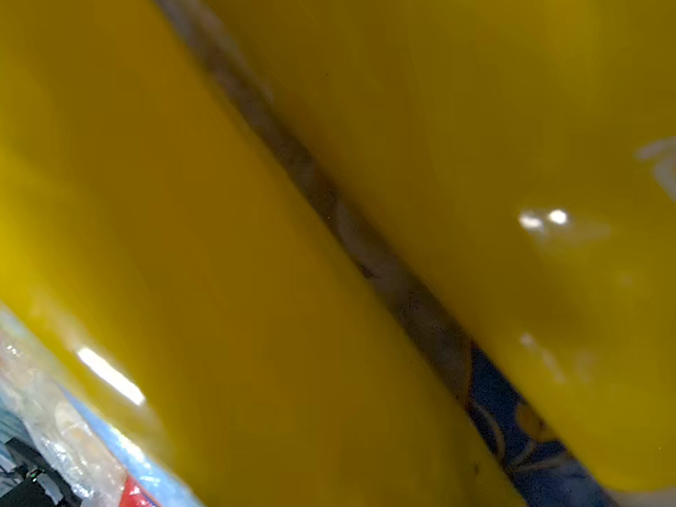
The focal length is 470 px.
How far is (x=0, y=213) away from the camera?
2.36 inches

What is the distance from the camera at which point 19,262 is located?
0.06 m

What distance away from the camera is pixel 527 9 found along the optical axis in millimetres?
51

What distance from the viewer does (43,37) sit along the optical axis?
58mm

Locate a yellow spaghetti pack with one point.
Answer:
(228, 303)

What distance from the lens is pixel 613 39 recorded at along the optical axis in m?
0.05

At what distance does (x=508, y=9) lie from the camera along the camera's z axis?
51 millimetres
